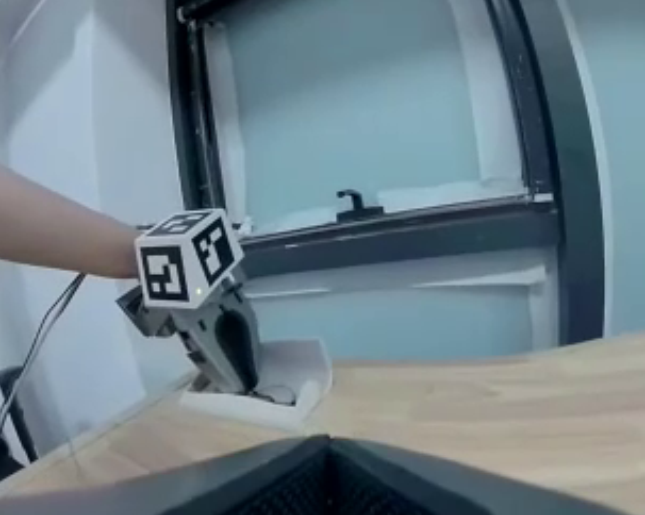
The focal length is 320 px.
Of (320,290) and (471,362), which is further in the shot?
(320,290)

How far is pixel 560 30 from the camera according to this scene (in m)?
0.459

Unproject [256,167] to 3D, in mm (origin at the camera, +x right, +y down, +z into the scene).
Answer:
(-185, -253, 888)

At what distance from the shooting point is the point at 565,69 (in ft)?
1.537

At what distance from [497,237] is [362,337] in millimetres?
406

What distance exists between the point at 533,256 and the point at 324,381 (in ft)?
1.727

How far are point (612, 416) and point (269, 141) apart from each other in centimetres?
89.4

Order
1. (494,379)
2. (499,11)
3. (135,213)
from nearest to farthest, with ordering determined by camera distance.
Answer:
(494,379) → (499,11) → (135,213)

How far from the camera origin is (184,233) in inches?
10.46

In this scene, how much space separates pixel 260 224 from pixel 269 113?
0.305 meters

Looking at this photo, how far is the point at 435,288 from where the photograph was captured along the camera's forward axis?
27.87 inches

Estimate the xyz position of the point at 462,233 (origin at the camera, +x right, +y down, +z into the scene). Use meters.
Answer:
(0.283, -0.053, 0.618)

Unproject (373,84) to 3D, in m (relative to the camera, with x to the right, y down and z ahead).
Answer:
(0.117, -0.420, 0.729)

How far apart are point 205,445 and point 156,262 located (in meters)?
0.179

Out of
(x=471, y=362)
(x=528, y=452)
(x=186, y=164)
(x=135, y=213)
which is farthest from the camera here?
(x=186, y=164)

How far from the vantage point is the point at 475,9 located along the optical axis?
605 mm

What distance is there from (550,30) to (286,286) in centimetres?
83.4

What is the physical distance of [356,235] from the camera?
0.717m

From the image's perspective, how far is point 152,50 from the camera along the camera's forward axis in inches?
30.95

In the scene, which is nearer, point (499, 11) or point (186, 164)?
point (499, 11)

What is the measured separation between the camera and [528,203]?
21.94 inches

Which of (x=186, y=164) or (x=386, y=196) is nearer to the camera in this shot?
(x=386, y=196)

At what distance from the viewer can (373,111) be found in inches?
29.07
